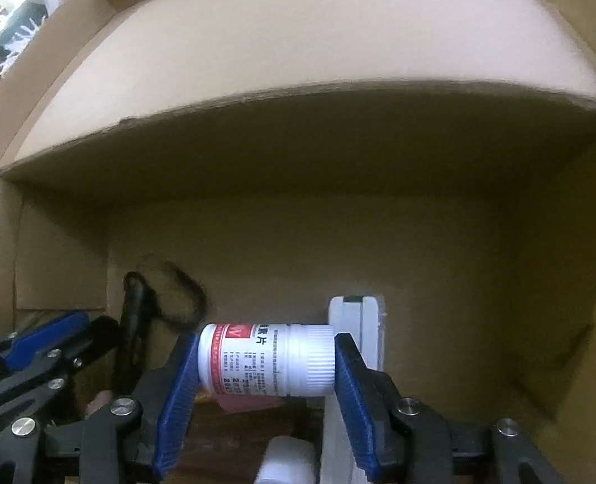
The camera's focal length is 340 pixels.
In this image, which is closer: the point at (163, 189) or the point at (251, 79)?
Answer:
The point at (251, 79).
Which has the larger distance to the camera, the point at (376, 245) or the point at (534, 421)?
Answer:
The point at (376, 245).
what depth is the point at (59, 332) at
Answer:
15 cm.
Camera distance of the point at (269, 443)?
Answer:
16 cm.
How far off is the point at (376, 245) from the point at (534, 421)?
Answer:
12 cm.
Let me know the depth of the point at (466, 79).
Answer:
7 cm.
